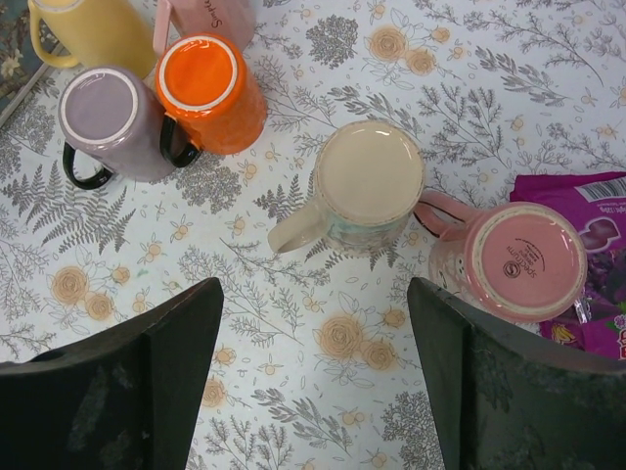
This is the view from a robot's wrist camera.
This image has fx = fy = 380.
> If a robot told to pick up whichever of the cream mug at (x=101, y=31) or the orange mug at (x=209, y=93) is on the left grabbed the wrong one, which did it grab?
the orange mug
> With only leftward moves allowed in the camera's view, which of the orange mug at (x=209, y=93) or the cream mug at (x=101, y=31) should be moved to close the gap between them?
the orange mug
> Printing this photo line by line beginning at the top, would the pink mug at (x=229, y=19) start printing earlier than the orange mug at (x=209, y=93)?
yes
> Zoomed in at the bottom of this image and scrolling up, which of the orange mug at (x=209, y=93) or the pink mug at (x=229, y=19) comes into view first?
the orange mug
